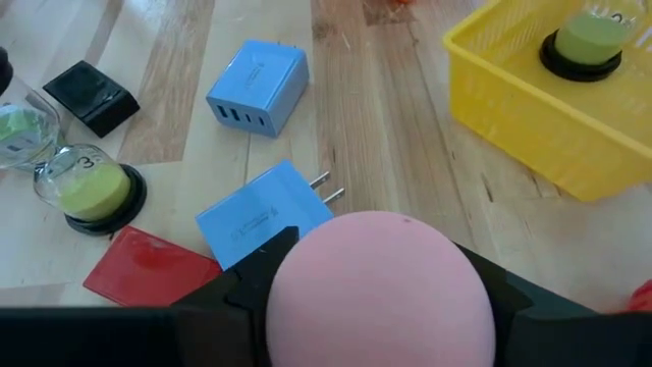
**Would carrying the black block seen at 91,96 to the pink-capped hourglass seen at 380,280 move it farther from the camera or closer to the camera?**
closer

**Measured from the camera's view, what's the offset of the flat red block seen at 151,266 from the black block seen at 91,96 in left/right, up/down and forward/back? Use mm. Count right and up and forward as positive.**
(+77, -101, -66)

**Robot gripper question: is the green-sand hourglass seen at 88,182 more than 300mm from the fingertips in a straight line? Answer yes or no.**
No.

